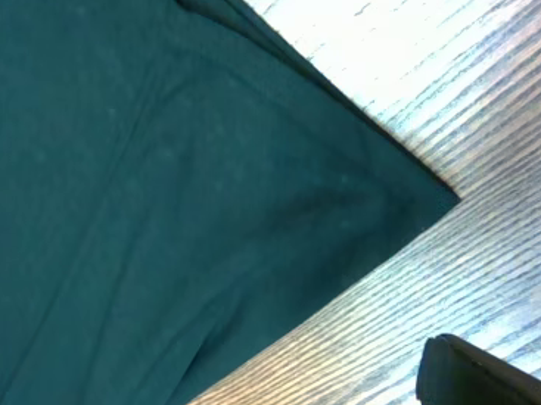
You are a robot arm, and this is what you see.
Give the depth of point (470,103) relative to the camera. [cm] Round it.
about 20 cm
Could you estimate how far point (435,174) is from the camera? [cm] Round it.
about 21 cm
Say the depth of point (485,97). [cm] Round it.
about 20 cm
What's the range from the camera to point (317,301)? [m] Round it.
about 0.24 m
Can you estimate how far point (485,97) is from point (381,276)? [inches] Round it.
about 3 in
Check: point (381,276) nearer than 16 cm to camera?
no
